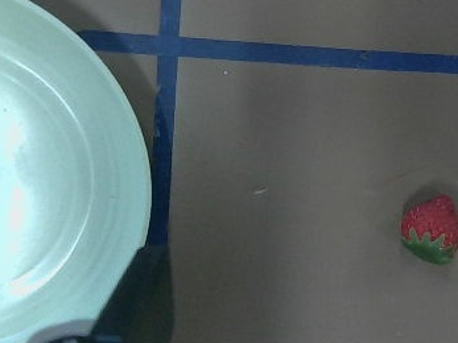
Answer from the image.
How far from the tips of my gripper is the strawberry at pixel (429, 228)? -> 168 mm
